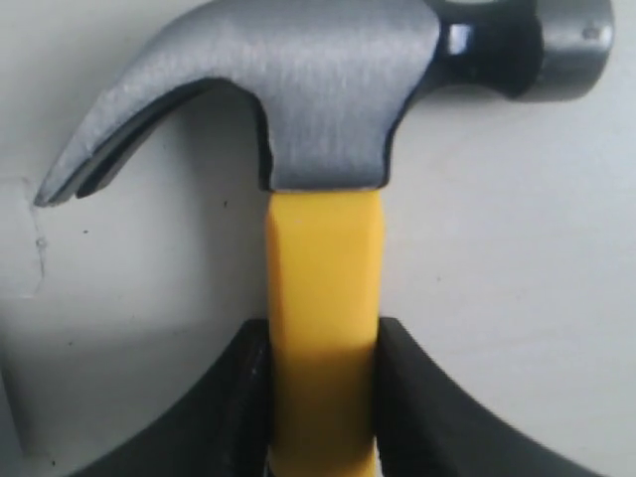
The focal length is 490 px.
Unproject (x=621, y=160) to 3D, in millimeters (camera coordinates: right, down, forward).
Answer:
(71, -14, 116)

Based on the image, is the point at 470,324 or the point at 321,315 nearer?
the point at 321,315

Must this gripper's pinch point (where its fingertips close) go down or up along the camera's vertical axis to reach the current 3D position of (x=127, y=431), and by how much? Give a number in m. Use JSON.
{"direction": "down", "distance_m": 0.023}

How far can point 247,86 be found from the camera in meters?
0.087

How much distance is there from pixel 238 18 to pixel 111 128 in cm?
3.1

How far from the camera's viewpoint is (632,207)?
11.8cm

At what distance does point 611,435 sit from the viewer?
0.428 ft

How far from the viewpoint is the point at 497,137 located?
0.377 ft

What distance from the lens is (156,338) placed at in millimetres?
128

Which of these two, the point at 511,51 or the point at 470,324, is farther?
the point at 470,324

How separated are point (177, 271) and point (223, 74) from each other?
0.056 m

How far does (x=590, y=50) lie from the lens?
8.7 centimetres

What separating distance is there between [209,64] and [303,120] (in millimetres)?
19

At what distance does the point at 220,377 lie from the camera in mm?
87

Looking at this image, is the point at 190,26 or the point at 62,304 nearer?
the point at 190,26

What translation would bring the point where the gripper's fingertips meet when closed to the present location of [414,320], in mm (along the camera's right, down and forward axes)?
(23, -8, 5)

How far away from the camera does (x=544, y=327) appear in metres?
0.125

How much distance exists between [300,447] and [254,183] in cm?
6.0

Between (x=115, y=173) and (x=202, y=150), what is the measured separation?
0.021 meters

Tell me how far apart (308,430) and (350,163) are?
0.057m

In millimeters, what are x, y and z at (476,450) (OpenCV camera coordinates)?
(22, 31, 67)

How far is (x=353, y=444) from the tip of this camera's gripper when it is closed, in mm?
22

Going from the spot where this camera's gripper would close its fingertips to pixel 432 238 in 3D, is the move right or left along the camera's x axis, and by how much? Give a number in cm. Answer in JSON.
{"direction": "right", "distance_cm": 2.7}

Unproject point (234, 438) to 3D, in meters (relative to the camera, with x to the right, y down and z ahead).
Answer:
(-0.012, 0.031, 0.070)

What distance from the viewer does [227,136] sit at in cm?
11.6
